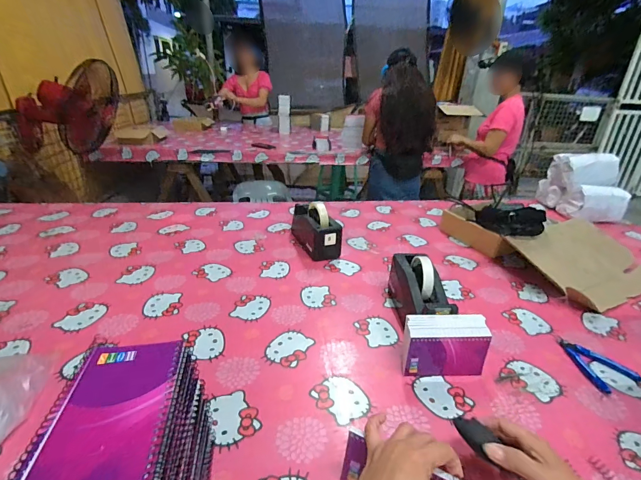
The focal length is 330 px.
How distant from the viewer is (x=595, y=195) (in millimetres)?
1148

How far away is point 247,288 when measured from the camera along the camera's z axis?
749 mm

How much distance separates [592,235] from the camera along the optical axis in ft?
3.139

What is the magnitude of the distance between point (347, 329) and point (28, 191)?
1600 mm

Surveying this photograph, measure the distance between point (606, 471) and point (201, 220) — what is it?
1.061 metres

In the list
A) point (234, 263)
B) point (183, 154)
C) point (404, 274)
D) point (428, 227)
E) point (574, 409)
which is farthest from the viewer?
point (183, 154)

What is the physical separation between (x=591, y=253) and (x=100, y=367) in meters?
1.105

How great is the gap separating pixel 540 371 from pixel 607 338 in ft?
0.699

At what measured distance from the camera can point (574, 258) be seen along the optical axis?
874 millimetres

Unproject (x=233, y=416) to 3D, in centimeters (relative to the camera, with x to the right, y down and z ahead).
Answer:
(-12.3, 25.0, 47.2)

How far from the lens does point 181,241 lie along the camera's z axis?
3.062 feet

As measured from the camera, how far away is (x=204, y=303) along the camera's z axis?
2.277ft

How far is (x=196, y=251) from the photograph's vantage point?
89.1 centimetres

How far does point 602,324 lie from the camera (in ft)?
2.243

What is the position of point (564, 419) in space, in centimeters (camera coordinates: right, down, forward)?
(36.0, 26.4, 49.2)

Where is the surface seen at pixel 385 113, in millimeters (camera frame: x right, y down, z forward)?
(348, -676, 1787)

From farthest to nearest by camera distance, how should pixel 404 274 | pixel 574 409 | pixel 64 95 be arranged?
1. pixel 64 95
2. pixel 404 274
3. pixel 574 409

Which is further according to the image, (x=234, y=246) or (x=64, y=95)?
(x=64, y=95)

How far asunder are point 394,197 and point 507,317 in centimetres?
143.8

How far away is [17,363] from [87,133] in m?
1.436

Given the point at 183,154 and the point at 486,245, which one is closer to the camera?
the point at 486,245

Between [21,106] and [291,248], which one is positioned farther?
[21,106]

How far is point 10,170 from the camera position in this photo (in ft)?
4.644
